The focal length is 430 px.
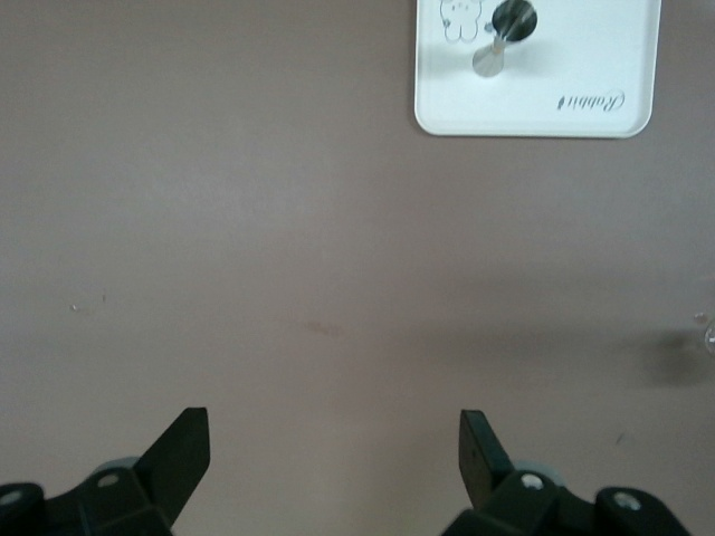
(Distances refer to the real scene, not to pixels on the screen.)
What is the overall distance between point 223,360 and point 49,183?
1.139 feet

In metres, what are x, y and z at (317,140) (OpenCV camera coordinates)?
(-0.059, -0.180, 0.586)

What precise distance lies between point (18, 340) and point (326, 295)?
457mm

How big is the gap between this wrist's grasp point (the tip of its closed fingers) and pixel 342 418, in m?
0.484

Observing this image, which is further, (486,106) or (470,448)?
(486,106)

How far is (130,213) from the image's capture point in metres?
0.603

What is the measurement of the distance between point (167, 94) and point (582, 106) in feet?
1.832

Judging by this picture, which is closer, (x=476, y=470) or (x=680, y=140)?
(x=476, y=470)

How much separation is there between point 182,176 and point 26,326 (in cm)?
32.1

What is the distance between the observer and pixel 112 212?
0.603 metres

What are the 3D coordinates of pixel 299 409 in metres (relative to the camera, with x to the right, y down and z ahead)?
(-0.088, 0.197, 0.625)

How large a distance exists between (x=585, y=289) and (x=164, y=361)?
60.5 cm

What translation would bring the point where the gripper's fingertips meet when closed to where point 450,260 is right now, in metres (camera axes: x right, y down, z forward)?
(0.134, -0.079, 0.433)

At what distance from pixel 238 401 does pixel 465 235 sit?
0.401 m

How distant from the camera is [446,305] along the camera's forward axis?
0.604m

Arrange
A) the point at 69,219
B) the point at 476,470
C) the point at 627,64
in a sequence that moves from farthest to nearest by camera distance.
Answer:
the point at 69,219 → the point at 627,64 → the point at 476,470

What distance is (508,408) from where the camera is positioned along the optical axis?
0.616 meters

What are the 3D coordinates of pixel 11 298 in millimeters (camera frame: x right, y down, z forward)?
(-505, 37, 620)

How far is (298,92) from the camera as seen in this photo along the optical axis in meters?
0.581

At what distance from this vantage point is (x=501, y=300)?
1.972ft

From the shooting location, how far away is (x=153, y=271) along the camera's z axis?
0.611 metres

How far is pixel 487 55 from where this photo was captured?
56.6 cm

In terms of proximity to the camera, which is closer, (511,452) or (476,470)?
(476,470)

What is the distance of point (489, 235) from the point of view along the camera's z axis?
592mm

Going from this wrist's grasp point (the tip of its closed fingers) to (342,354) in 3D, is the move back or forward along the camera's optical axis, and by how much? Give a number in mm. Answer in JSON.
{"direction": "forward", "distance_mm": 451}

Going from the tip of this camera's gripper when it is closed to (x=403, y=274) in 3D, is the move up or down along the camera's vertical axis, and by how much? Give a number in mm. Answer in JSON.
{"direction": "up", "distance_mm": 60}

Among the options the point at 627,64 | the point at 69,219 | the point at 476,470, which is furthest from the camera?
the point at 69,219
